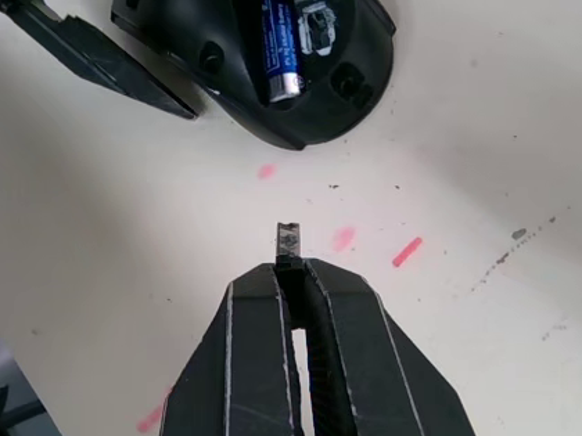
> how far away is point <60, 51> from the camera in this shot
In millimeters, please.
About 183 millimeters from the camera.
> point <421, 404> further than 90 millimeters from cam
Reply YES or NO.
NO
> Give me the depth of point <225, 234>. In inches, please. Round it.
I'd estimate 7 inches.
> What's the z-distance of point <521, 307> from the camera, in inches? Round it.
6 inches.
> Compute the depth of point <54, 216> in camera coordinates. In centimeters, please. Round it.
It's about 21 centimeters away.
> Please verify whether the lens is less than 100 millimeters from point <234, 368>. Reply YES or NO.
YES
